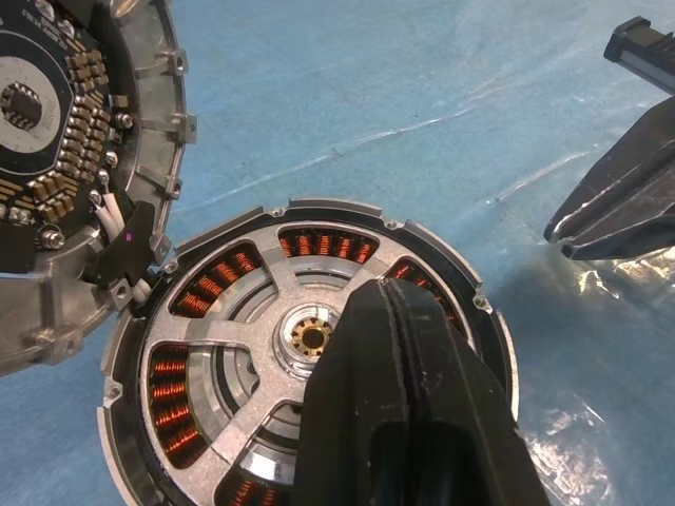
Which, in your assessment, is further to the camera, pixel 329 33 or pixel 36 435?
pixel 329 33

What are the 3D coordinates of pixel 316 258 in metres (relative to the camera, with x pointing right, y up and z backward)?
(-0.006, -0.001, -0.119)

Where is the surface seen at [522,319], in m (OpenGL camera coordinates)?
(0.064, -0.022, -0.144)

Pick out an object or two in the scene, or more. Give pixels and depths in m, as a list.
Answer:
- spoked rotor (238,338): 0.103 m

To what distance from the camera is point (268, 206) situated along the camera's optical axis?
0.174m

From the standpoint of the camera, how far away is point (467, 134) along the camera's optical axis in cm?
21.0

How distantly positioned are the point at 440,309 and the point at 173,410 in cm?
6.4

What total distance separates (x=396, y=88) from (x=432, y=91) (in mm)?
21

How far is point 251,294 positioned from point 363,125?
129 millimetres

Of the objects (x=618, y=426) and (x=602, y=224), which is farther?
(x=618, y=426)

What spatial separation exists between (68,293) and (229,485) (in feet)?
0.171

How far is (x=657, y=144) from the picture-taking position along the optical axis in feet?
0.326

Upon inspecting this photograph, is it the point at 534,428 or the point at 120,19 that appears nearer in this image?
the point at 120,19

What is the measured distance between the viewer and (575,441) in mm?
119

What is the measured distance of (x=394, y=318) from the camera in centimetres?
7.5

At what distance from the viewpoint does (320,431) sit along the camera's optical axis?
0.060m

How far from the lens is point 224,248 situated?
4.58 inches

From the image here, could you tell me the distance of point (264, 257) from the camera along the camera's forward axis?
0.116 metres
